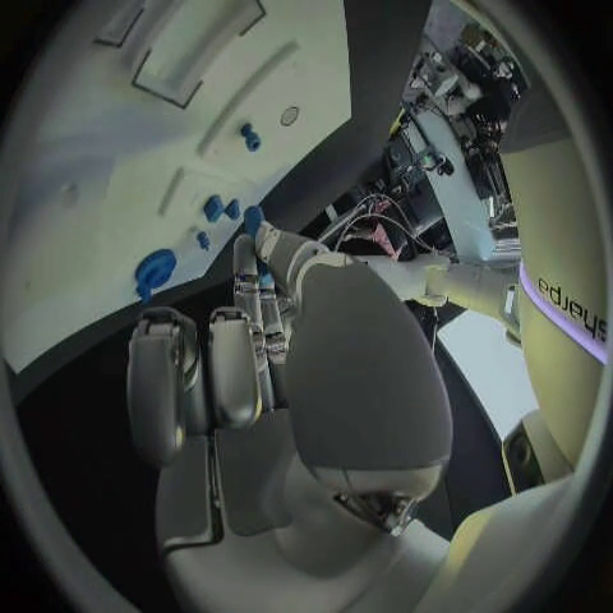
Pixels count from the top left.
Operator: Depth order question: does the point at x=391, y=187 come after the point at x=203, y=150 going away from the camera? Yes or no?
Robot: Yes
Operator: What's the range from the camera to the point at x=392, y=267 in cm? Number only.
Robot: 36.0
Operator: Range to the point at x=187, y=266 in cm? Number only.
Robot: 26.9
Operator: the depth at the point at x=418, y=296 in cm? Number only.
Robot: 39.4
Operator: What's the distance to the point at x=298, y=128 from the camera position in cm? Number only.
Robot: 16.7
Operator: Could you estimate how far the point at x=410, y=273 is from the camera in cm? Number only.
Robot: 37.1
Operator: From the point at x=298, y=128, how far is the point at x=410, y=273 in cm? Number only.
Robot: 35.5
